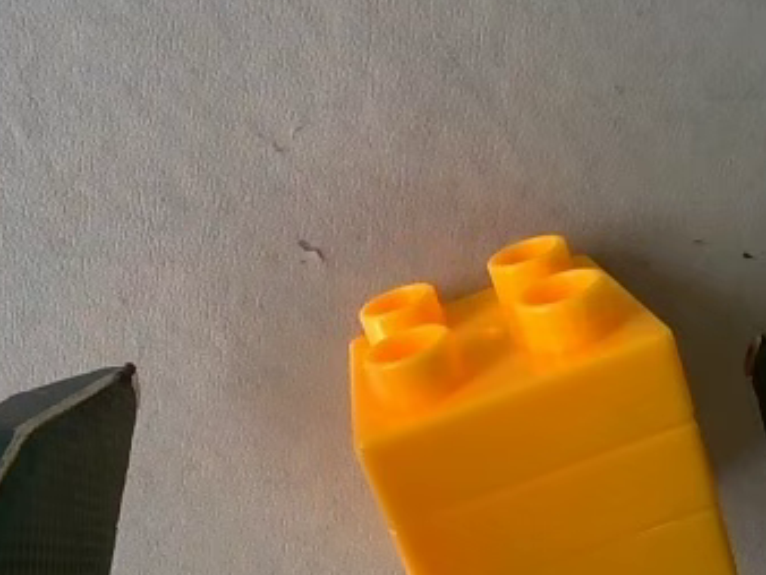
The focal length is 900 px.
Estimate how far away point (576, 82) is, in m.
0.100
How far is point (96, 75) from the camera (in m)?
0.101
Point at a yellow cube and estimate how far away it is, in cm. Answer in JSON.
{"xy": [529, 442], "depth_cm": 8.2}
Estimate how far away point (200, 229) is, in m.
0.106
